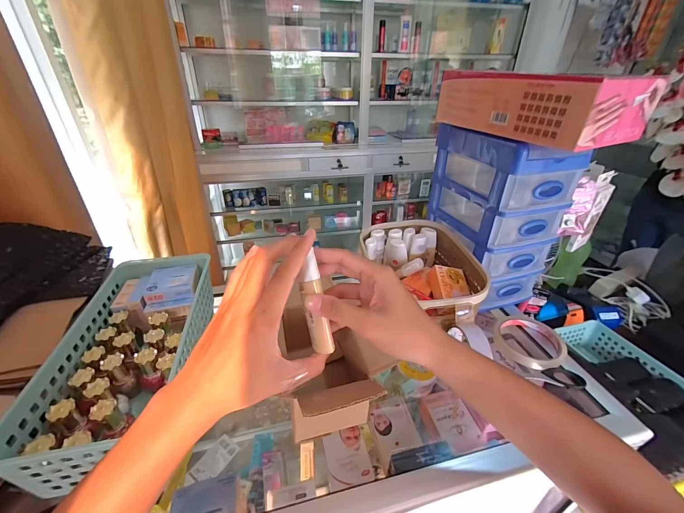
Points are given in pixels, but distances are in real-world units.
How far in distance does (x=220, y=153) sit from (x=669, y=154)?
70.65 inches

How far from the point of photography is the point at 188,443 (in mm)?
207

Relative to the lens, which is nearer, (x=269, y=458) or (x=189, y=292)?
(x=189, y=292)

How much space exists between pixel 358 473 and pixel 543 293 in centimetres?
48.4

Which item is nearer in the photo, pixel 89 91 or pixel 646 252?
pixel 89 91

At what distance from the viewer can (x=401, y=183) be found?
1.966m

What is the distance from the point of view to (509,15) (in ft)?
5.679

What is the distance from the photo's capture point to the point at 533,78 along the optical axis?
1.104ft

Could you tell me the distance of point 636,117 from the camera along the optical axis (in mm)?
337

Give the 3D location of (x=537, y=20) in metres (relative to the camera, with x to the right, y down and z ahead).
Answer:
(1.060, -1.278, 1.633)

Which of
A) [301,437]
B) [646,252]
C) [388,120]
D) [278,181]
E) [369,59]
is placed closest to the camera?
[301,437]

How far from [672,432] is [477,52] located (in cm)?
203.1

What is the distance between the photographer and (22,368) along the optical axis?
1.124ft

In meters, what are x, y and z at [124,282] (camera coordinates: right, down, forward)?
(-0.331, 0.040, 0.458)

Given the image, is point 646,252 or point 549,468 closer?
point 549,468

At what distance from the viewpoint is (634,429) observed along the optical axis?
35.6 centimetres

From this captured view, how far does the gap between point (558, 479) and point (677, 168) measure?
98.5 centimetres

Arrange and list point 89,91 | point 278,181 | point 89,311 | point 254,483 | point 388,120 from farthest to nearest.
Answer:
1. point 388,120
2. point 278,181
3. point 89,91
4. point 254,483
5. point 89,311

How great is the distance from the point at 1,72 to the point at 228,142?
123.5 centimetres

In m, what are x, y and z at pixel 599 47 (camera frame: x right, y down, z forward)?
(1.586, -1.290, 1.859)

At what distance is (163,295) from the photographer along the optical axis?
422 millimetres

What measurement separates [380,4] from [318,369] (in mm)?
1930

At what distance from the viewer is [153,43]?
44.16 inches
